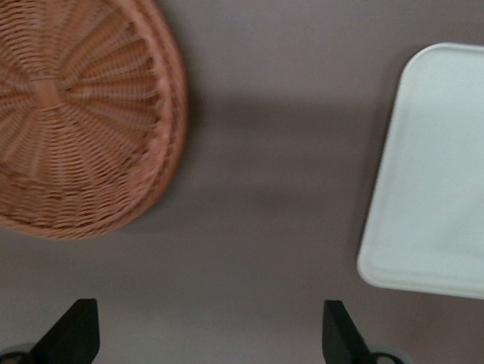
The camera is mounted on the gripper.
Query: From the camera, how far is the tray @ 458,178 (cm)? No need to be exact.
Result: Its depth is about 39 cm.
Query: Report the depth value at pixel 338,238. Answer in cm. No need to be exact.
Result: 43 cm.
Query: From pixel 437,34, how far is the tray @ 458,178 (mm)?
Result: It's about 147 mm.
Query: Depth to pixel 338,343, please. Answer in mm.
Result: About 122 mm.
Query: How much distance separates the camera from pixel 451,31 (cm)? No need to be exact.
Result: 35 cm or so.
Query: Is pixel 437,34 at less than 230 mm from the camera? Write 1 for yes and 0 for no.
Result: 0
